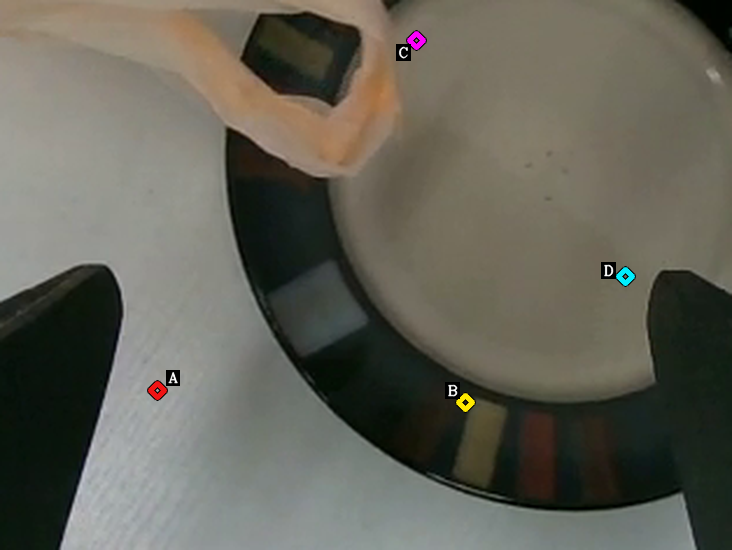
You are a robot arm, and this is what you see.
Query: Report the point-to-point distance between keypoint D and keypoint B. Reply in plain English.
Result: Just about 71 millimetres.
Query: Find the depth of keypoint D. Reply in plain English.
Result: The camera is 308 millimetres from keypoint D.
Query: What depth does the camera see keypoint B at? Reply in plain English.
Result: Close to 292 millimetres.
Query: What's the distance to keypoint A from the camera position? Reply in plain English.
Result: 298 millimetres or so.
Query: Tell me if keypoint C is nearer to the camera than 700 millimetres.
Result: yes
